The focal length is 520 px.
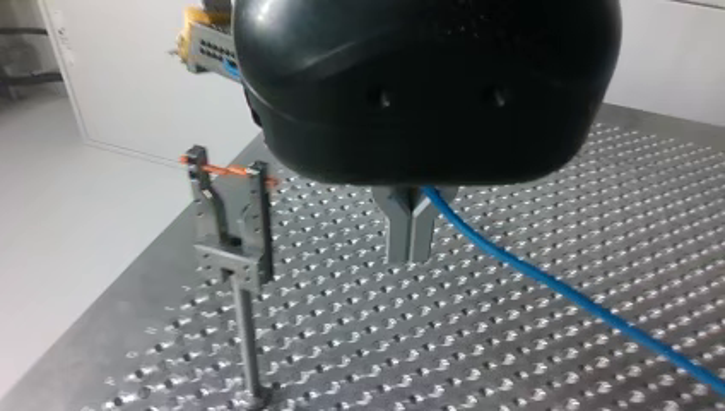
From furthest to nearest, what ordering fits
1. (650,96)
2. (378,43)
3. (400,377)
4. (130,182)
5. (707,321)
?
(130,182) > (650,96) > (707,321) > (400,377) > (378,43)

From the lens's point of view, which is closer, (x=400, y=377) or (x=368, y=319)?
(x=400, y=377)

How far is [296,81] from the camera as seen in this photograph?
3.13 inches

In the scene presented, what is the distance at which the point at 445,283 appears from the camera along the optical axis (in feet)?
1.295

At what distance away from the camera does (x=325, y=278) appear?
387 millimetres

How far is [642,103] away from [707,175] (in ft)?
1.949

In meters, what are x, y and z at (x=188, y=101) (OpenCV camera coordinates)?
(-0.504, -0.326, 1.480)

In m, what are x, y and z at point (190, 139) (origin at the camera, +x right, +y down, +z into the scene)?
(-0.528, -0.232, 1.563)

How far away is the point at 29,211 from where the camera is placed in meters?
1.455

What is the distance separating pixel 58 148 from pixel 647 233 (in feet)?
5.801

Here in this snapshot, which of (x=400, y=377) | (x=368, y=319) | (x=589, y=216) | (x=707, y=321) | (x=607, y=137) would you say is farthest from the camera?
(x=607, y=137)

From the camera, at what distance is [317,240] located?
0.421 m

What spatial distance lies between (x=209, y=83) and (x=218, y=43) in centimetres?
125.2

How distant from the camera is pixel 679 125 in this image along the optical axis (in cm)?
63.5

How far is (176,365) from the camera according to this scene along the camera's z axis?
0.321 metres

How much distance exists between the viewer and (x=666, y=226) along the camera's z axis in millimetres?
472

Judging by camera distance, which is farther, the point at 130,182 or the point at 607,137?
the point at 130,182

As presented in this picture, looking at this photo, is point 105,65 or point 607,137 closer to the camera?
point 607,137

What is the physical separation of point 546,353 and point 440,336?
0.071 m

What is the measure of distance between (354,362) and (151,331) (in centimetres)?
13.4

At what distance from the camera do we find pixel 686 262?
435 mm

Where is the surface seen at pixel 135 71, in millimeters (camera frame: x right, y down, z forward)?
(-650, -411, 1472)

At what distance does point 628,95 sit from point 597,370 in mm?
895
